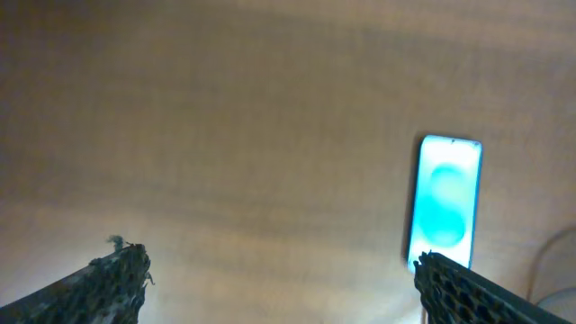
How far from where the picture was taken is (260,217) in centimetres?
34.8

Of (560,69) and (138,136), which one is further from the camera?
(560,69)

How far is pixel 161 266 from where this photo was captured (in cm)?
34.0

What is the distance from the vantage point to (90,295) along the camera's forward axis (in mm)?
71

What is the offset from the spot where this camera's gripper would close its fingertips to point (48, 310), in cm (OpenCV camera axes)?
(-4.8, -0.4, -3.6)

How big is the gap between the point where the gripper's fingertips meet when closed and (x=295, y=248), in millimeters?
261

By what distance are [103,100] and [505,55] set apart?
50.7 cm

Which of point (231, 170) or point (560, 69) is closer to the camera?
point (231, 170)

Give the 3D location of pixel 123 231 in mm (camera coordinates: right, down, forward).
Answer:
(-193, 81, 340)

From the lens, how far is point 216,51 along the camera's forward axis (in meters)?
0.358

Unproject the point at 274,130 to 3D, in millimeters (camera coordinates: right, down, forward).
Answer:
(-16, -39, 355)

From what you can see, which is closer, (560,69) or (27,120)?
(27,120)

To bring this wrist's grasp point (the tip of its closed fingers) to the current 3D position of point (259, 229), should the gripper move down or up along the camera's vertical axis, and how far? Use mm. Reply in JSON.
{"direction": "down", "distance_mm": 45}

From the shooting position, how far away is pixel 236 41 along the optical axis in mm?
360

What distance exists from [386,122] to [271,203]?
17.3cm

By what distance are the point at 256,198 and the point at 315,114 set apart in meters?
0.124

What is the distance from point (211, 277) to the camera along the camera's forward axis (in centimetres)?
34.1

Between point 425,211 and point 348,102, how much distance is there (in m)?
0.160

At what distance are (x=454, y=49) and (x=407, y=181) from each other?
18.0 cm

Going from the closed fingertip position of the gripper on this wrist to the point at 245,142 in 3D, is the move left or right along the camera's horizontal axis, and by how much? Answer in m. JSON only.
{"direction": "left", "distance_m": 0.051}

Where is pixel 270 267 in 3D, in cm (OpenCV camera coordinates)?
(-2.1, 12.4, 34.5)

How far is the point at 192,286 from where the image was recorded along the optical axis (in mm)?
340

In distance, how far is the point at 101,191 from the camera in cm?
34.2

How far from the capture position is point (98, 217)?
34.0 cm

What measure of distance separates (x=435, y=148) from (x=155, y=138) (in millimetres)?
338
